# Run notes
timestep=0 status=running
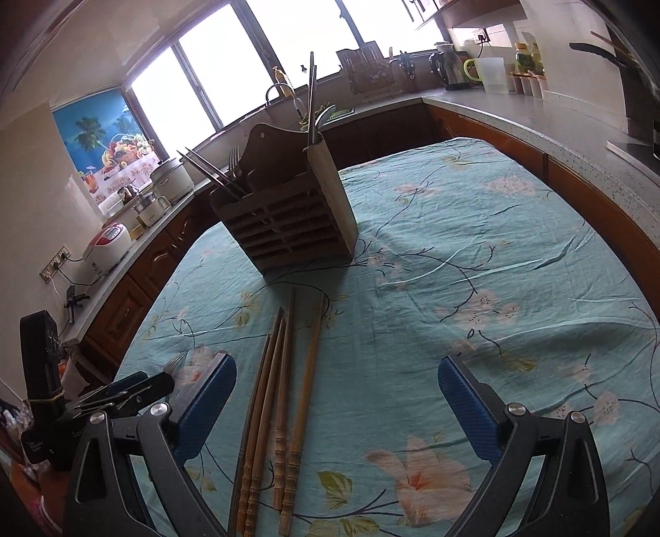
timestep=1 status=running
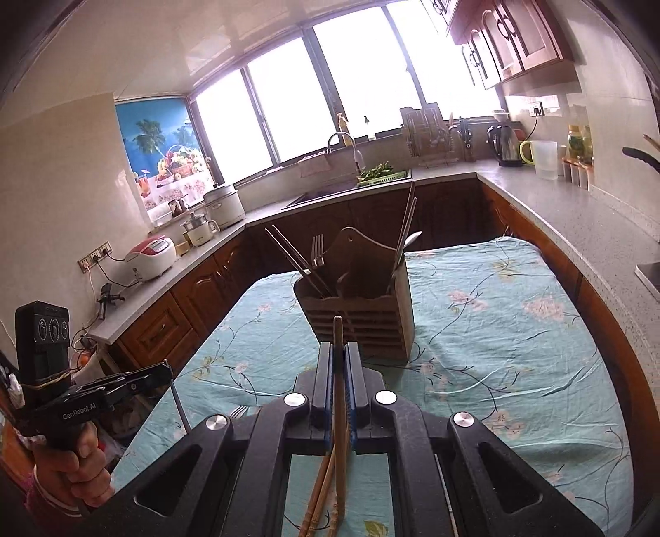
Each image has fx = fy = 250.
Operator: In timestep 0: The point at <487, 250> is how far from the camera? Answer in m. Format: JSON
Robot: {"result_m": 0.211}
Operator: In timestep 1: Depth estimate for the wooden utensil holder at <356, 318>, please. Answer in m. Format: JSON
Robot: {"result_m": 0.318}
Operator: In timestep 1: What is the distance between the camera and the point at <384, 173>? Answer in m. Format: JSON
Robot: {"result_m": 1.273}
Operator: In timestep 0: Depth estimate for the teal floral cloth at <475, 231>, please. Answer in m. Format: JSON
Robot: {"result_m": 0.235}
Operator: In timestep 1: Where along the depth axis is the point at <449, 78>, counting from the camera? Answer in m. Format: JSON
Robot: {"result_m": 1.210}
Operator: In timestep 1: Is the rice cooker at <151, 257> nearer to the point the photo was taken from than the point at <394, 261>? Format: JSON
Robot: {"result": false}
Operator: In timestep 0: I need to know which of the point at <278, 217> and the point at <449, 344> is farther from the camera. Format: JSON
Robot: {"result": "point at <278, 217>"}
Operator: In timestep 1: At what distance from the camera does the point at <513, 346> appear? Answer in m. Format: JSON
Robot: {"result_m": 0.272}
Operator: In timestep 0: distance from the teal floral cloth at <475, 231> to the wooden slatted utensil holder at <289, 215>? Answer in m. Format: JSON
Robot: {"result_m": 0.198}
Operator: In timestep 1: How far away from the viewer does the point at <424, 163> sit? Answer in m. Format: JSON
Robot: {"result_m": 1.350}
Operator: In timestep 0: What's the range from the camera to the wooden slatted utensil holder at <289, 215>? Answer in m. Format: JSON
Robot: {"result_m": 0.260}
